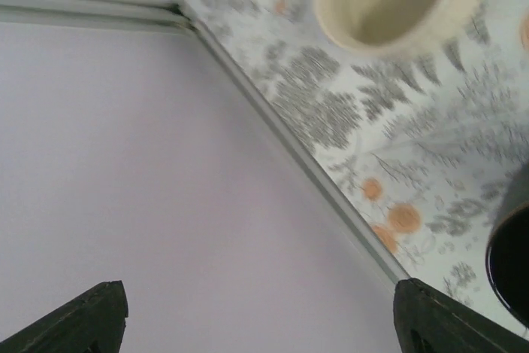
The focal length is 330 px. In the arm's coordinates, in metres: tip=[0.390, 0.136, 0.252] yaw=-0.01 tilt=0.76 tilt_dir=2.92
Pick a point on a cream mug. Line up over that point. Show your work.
Cream mug: at (382, 22)
Where the gripper would land: (460, 156)
Offset right in the picture ~ -0.069 m
Offset up in the picture ~ 0.105 m
Picture right, in the arm's axes = (cos(yaw), sin(yaw)) = (cos(-0.01), sin(-0.01)) = (1.000, -0.010)
Picture up, in the arm's axes = (-sin(yaw), cos(yaw)) = (0.010, 1.000)
Move = offset right * picture right + offset up * picture up = -0.069 * (1.000, -0.010) + 0.105 * (0.010, 1.000) = (-0.068, 0.106) m
Goal = tip + move = (0.390, 0.136) + (-0.068, 0.106) = (0.322, 0.242) m
Length of the move = sqrt((-0.068)**2 + 0.106**2) = 0.126 m
Lined up to begin with (within 0.02 m)? 0.126 >= 0.02, so no
